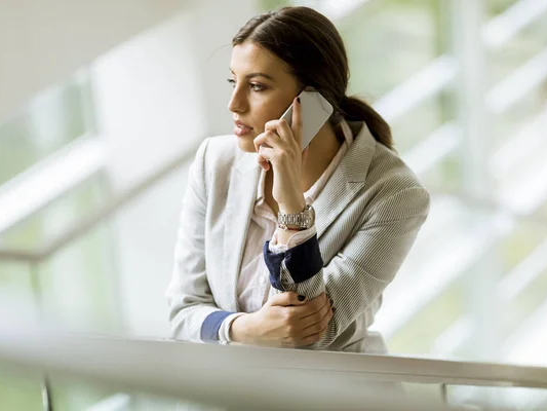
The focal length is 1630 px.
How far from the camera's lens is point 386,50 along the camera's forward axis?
11.0 meters

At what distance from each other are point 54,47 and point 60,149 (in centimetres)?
144

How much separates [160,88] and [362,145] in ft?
10.5

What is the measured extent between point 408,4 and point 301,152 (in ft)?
25.9

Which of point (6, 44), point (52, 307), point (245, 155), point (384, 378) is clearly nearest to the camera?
point (384, 378)

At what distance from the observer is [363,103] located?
155 inches

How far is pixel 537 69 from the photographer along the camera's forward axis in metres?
12.8

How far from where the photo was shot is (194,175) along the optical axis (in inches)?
154

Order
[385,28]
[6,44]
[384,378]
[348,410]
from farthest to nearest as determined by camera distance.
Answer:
[385,28], [6,44], [384,378], [348,410]

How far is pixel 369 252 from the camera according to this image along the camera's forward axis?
3.65 m

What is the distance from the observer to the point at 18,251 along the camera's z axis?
6.01 metres

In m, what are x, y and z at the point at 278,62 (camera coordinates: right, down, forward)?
(0.01, -0.32, 3.60)

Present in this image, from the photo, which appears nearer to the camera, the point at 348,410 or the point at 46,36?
the point at 348,410

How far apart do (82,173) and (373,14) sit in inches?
162

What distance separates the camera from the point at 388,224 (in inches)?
144

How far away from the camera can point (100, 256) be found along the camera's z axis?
7277 millimetres

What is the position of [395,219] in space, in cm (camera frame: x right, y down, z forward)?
(27, 3, 366)

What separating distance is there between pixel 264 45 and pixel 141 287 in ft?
11.5

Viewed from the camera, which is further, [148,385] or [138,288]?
[138,288]

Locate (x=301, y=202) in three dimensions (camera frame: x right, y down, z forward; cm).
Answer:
(6, -1, 349)

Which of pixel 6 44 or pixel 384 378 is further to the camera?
pixel 6 44

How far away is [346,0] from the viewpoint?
1024 cm

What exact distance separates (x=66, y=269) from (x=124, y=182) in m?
0.46
